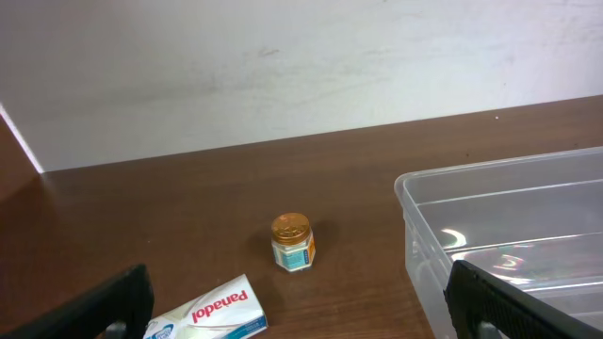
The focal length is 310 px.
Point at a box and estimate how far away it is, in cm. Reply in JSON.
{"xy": [222, 314], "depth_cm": 25.9}
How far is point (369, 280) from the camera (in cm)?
30.1
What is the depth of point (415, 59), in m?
0.58
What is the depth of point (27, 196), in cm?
57.4
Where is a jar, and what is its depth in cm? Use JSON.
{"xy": [294, 250], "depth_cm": 30.8}
